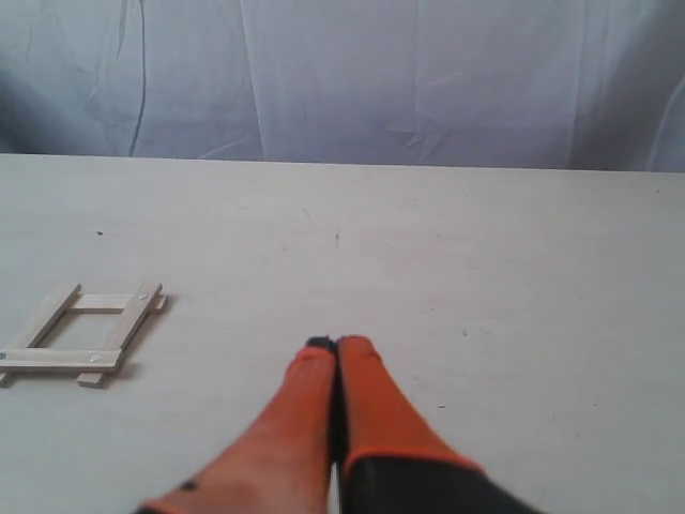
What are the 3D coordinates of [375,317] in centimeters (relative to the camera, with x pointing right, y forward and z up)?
(3.0, 46.2, -7.2)

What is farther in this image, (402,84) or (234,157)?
(234,157)

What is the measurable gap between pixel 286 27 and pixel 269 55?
0.162 ft

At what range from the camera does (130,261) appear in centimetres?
54.8

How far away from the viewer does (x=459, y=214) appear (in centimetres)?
59.8

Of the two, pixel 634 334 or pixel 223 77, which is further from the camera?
pixel 223 77

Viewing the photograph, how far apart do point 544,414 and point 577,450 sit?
0.031 meters

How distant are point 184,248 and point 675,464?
1.510ft

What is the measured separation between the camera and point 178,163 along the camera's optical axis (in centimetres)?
73.9

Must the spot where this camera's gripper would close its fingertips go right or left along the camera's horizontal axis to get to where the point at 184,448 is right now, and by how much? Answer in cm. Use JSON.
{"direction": "left", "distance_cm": 10.6}

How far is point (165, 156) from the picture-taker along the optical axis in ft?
3.016

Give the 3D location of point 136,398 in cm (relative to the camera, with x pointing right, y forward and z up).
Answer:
(-15.3, 39.9, -12.3)

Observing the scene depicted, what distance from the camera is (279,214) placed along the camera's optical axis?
0.614m

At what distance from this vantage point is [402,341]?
0.436 metres

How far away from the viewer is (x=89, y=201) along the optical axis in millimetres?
659

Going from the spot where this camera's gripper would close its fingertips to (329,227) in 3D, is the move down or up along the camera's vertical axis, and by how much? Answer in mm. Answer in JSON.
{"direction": "up", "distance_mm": 40}

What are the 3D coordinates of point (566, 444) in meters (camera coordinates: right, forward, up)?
(0.149, 0.352, -0.139)

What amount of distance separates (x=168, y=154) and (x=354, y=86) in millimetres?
357

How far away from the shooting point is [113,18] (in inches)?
31.32

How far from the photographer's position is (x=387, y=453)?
73 millimetres

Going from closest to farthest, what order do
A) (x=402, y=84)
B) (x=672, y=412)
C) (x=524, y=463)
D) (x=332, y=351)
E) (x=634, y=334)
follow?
(x=332, y=351) → (x=524, y=463) → (x=672, y=412) → (x=634, y=334) → (x=402, y=84)

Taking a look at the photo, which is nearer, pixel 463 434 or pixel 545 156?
pixel 463 434

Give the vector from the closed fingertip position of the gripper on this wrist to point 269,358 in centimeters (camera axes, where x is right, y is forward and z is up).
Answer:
(-5.7, 30.7, -6.8)

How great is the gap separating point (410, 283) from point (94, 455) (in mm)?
290

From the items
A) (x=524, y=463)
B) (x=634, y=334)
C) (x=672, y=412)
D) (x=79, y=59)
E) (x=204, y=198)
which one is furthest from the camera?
(x=79, y=59)

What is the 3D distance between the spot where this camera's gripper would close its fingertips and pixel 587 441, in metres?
0.304

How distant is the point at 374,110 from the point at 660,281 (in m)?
0.451
